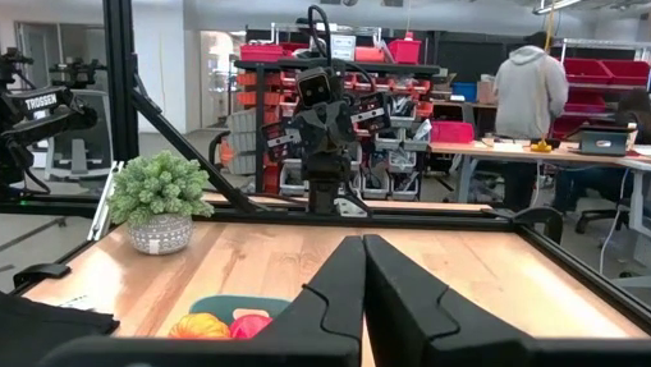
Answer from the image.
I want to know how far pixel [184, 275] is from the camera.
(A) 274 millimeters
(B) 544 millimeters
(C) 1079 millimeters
B
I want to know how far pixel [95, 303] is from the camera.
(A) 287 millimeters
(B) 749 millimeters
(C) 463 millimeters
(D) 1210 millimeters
C
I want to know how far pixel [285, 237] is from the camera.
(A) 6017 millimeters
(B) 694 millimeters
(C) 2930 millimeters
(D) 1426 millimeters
B
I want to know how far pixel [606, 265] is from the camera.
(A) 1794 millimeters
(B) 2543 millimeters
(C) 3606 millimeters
B
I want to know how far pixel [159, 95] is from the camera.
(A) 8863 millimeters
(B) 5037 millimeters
B
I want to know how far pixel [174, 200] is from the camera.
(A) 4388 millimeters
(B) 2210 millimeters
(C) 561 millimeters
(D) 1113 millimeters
C
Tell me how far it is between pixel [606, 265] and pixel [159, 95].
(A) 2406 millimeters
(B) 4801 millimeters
B
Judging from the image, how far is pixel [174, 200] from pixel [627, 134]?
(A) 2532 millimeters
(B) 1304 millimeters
A
